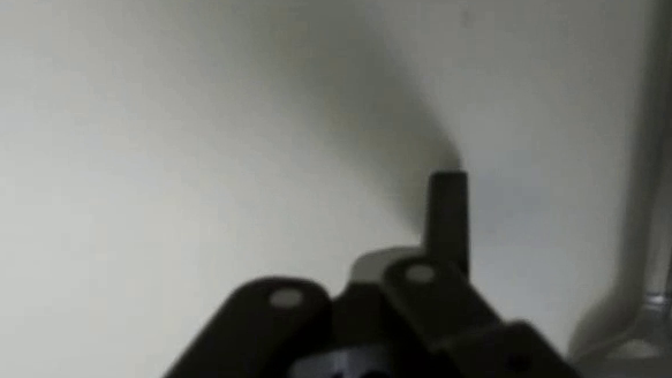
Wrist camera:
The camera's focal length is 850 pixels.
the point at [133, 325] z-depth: 7.5 in
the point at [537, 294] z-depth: 7.1 in
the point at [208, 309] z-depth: 7.4 in
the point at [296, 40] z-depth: 6.2 in
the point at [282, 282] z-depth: 4.7 in
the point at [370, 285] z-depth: 5.1 in
